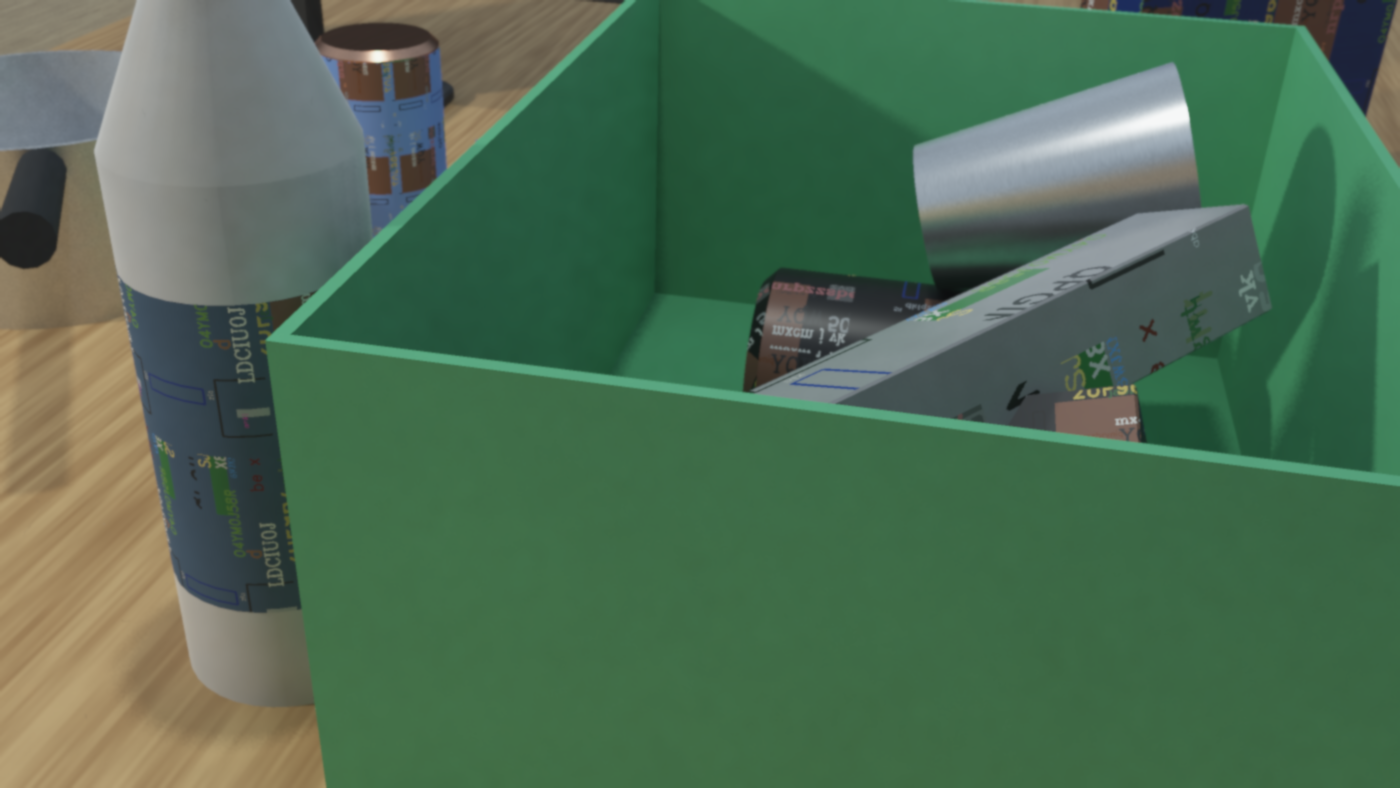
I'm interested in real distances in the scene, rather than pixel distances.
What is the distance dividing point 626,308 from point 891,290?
167mm

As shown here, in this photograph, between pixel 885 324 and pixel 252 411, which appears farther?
pixel 885 324

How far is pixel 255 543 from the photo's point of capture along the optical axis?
0.440 m

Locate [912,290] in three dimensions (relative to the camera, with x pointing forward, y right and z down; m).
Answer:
(0.571, 0.086, -0.042)

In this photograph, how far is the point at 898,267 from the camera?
2.360ft

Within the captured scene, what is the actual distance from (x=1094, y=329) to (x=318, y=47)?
480mm

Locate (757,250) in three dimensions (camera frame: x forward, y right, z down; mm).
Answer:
(731, 30, -75)

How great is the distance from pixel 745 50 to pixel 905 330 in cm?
29.9

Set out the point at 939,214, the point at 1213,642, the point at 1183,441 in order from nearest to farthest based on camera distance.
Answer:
the point at 1213,642 → the point at 939,214 → the point at 1183,441

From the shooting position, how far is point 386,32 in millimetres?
757

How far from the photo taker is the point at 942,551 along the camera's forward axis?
12.77 inches

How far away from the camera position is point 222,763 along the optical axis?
450mm

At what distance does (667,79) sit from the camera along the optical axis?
69.7 cm

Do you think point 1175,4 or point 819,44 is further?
point 1175,4

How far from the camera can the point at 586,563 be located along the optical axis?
347 mm

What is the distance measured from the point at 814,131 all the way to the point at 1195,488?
0.422m

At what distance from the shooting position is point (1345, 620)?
31.1 centimetres

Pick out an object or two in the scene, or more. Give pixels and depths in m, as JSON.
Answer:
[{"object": "cup", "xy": [1053, 176], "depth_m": 0.520}]
